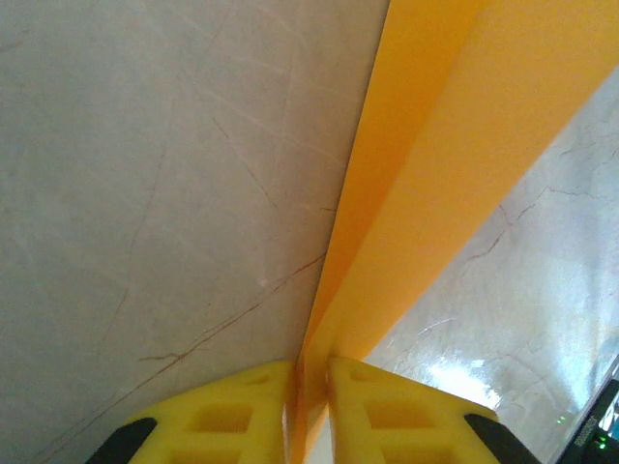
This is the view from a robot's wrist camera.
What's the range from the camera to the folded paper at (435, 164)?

Approx. 10.7 cm.

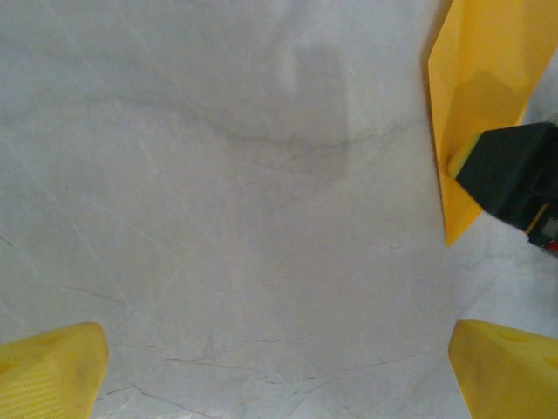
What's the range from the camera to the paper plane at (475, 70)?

Approx. 25.9 cm.

